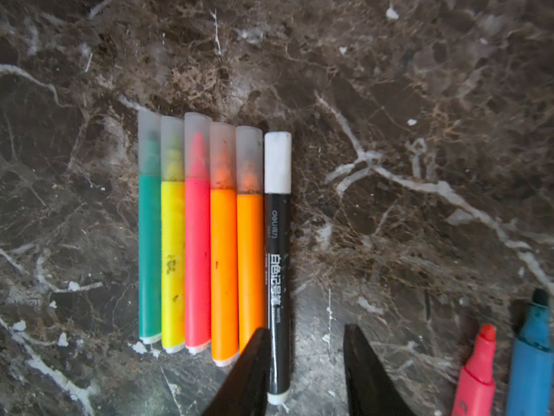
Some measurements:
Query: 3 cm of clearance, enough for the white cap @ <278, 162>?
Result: Yes
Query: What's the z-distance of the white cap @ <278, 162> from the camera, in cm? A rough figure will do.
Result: 13 cm, roughly.
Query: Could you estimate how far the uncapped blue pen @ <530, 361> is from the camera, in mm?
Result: Its depth is about 115 mm.
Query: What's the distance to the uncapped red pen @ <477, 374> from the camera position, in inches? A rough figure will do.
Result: Estimated at 5 in.
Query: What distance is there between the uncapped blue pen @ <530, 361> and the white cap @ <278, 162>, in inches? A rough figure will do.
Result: Around 6 in.
